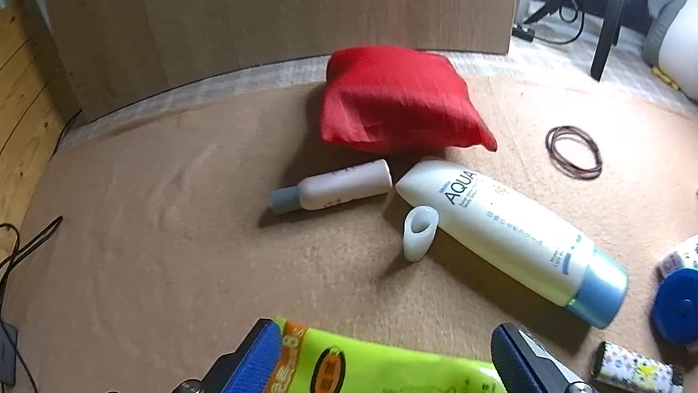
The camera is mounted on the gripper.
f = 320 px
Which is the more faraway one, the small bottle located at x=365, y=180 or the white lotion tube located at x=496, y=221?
the small bottle
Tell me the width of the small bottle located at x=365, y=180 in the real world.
1.9 centimetres
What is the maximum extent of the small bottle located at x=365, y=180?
7.3 centimetres
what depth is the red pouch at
16.8 centimetres
